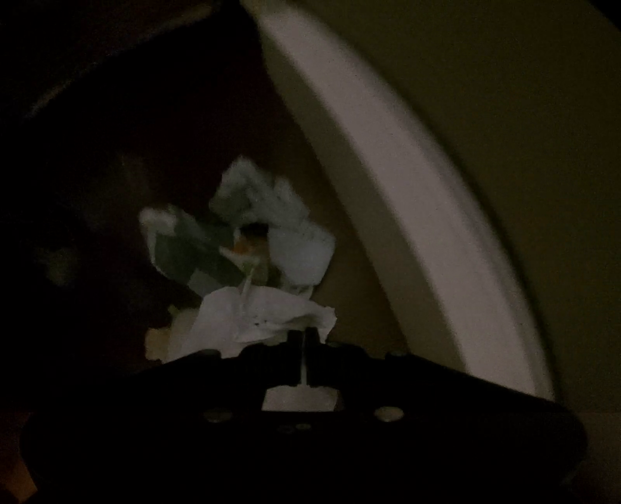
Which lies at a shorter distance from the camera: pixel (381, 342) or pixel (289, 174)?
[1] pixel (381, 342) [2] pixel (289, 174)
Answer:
[1] pixel (381, 342)
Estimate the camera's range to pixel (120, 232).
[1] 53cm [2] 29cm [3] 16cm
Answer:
[2] 29cm
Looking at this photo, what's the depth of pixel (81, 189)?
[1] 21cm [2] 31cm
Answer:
[2] 31cm
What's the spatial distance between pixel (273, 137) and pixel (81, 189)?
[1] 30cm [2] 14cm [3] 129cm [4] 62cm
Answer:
[1] 30cm
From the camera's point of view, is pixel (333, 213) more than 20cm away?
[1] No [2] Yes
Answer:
[2] Yes
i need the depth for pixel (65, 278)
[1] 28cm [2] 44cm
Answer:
[1] 28cm
